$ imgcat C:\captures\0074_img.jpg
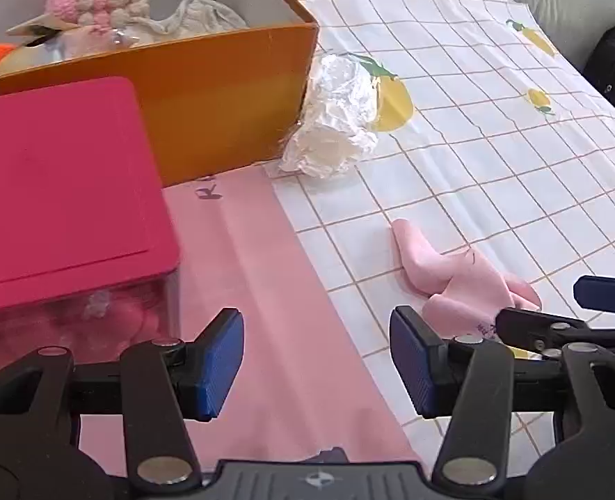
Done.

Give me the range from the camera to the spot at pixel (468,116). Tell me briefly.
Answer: I'd say 47.0cm.
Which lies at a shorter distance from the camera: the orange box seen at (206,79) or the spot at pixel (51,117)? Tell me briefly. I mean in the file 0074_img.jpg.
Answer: The spot at pixel (51,117), by the look of it.
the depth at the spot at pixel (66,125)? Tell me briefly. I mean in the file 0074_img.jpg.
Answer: I'd say 20.8cm.
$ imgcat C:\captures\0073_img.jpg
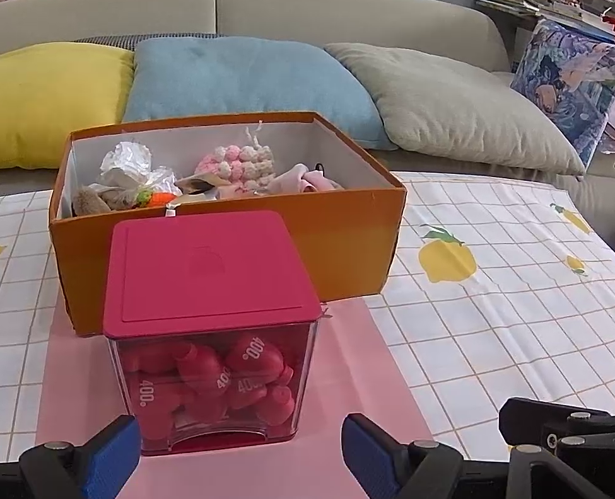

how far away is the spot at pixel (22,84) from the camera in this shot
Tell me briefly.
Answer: Estimated at 63.8cm.
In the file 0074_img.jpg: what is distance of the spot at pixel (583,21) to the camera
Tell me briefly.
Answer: Around 87.2cm.
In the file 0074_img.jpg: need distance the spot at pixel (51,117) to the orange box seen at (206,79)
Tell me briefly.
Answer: Just about 10.5cm.
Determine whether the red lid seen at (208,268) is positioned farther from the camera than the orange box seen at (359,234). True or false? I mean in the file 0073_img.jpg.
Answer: false
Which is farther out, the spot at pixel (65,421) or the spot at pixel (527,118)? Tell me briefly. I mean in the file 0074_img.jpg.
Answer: The spot at pixel (527,118) is the farther one.
